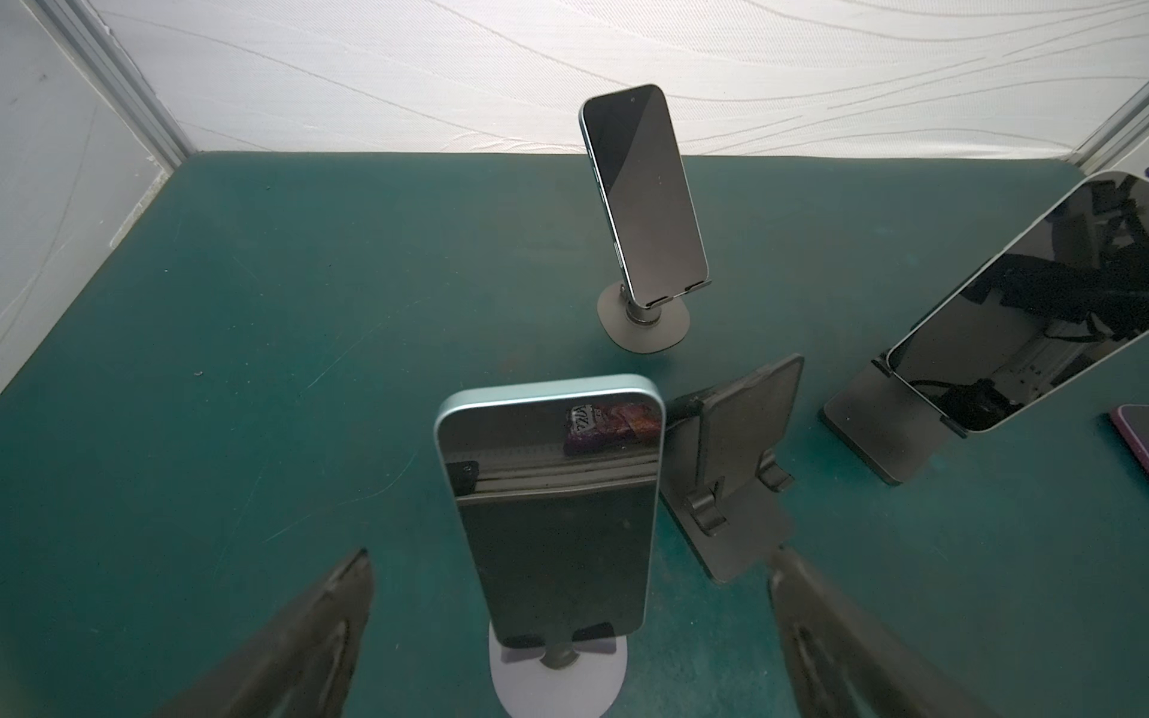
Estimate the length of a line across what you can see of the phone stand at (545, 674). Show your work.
Real size ≈ 7.7 cm
Edge pixels: (490, 669), (622, 683)
Apparent size = √((622 − 490)² + (683 − 669)²) = 133 px
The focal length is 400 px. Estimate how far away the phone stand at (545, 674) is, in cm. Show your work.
Distance = focal length × real size / apparent size = 400 × 7.7 / 133 = 23.2 cm
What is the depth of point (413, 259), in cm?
41.4
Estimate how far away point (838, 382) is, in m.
0.34
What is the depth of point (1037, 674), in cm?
23.9
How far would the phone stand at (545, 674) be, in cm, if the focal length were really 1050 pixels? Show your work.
Distance = focal length × real size / apparent size = 1050 × 7.7 / 133 = 60.8 cm
